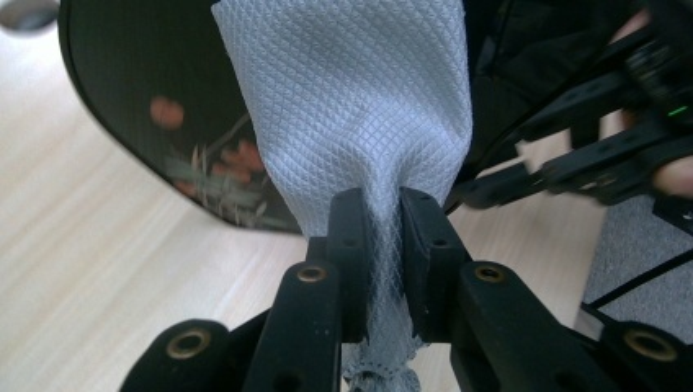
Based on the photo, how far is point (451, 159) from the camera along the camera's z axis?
0.100 m

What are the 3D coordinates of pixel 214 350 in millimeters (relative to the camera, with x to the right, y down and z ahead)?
(-21, 24, 56)

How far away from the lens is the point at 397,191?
0.311ft

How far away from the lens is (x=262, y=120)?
96mm

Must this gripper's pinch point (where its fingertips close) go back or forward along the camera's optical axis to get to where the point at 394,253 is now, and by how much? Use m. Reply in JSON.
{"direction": "back", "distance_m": 0.021}

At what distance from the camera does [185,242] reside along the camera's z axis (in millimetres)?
252

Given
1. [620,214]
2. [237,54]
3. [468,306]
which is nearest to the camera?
[468,306]

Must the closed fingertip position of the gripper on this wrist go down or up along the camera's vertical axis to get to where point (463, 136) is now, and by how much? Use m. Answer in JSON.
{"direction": "up", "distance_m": 0.024}

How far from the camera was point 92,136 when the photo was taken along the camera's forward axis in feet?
0.889

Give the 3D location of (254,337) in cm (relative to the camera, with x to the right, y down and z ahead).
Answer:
(-1.7, 2.6, 6.6)

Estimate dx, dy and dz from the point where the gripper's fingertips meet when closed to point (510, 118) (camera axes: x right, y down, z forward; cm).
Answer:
(6.7, -4.4, 5.2)

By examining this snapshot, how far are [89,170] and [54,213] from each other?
3.7cm

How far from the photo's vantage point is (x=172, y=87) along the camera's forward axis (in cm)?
14.3

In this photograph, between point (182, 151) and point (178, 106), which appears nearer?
point (178, 106)

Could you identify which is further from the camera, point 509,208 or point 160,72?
point 509,208

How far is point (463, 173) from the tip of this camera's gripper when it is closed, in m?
0.099

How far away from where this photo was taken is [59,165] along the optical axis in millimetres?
260

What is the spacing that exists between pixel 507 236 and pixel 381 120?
8.95 inches

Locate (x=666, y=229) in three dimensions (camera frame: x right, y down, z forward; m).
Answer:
(0.981, 0.102, 1.082)

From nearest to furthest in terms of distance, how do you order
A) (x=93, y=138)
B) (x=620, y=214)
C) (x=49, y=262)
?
1. (x=49, y=262)
2. (x=93, y=138)
3. (x=620, y=214)

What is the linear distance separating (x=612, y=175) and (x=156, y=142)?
0.213 meters

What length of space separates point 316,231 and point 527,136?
0.444ft

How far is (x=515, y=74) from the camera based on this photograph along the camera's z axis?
144 millimetres

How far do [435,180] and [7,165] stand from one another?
0.313 m

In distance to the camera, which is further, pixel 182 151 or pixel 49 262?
pixel 49 262

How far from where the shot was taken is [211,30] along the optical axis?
0.390 ft

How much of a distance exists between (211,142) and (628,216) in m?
1.303
